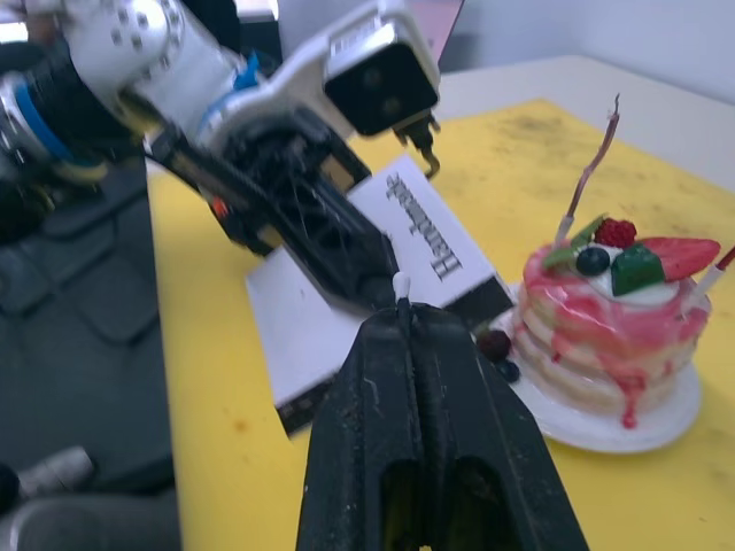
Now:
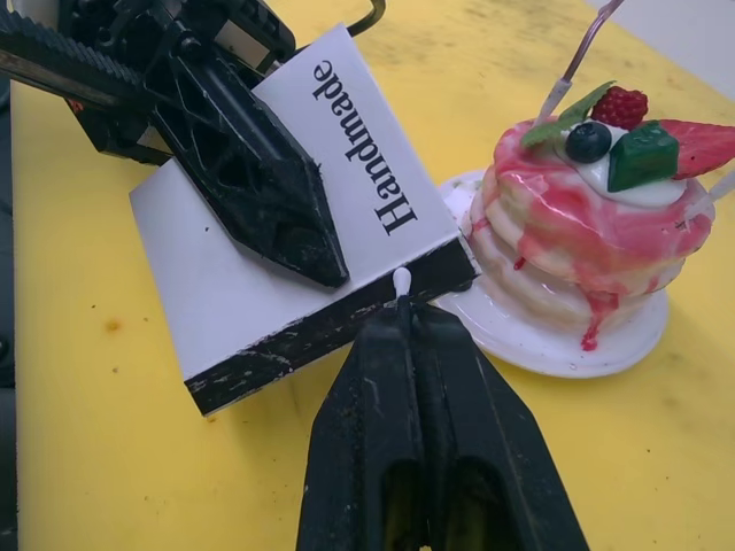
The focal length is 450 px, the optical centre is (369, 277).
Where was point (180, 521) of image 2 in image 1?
out of view
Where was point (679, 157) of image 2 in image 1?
[664, 267]
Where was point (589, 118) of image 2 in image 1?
[592, 242]
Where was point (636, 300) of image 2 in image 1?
[660, 381]
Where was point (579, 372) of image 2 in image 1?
[623, 447]
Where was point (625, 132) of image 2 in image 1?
[619, 251]
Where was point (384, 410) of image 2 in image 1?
on the gripper
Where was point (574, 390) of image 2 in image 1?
[623, 465]
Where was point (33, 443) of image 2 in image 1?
[191, 517]
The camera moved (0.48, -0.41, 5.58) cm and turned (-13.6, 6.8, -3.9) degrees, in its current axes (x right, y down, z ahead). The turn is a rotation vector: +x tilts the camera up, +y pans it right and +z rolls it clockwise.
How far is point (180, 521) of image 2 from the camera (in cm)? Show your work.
Same point in image 1: out of view, so can't triangulate
Depth ~ 14.2 cm
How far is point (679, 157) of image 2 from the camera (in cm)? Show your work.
Same point in image 1: (664, 267)
Lens distortion: small
With the camera's turn undone = (664, 267) rotated by (13.6, -6.8, 3.9) degrees = (603, 180)
Parallax in x = 603 - 679 = -76 px
Pixels from centre = 603 - 369 = 234 px
Depth = (focal length * move right - pixels from centre * move ahead) / parallax = (450 * 0.48 - 234 * 5.58) / (-76) = (216 - 1305.72) / (-76) = -1089.72 / (-76) = 14.3 cm
